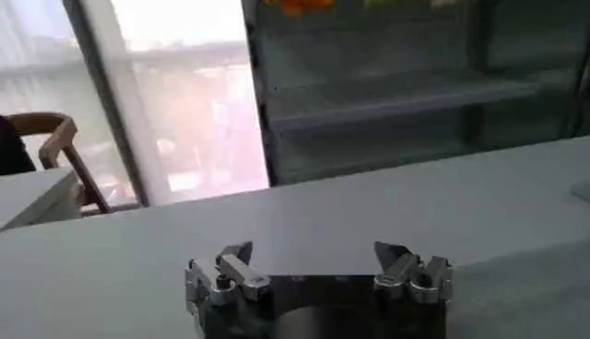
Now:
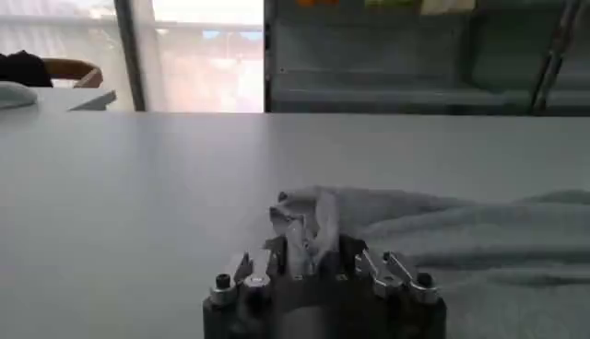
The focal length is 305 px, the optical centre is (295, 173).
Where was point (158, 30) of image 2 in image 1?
[133, 64]
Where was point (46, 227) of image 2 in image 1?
out of view
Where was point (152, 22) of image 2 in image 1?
[124, 55]
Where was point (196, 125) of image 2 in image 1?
[180, 237]
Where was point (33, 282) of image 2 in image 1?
out of view
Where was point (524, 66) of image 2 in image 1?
[558, 45]
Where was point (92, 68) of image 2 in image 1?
[62, 119]
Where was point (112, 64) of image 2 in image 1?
[86, 107]
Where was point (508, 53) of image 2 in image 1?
[534, 32]
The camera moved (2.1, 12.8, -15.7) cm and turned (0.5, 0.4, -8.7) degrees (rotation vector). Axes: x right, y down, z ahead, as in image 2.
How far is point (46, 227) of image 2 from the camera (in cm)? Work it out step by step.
In image 1: out of view, so can't triangulate
Depth by eye ≈ 23.8 cm
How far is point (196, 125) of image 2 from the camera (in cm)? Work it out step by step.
In image 1: (180, 237)
Lens distortion: small
Without the rotation = (180, 237) rotated by (-0.5, -0.4, 8.7) degrees = (169, 222)
Parallax in y = 222 - 125 = 97 px
Pixels from centre = 222 - 173 = 49 px
Depth = (focal length × move down - pixels from centre × move ahead) / parallax = (305 × 12.8 - 49 × (-15.7)) / 97 = (3904 - (-769.3)) / 97 = 4673.3 / 97 = 48.2 cm
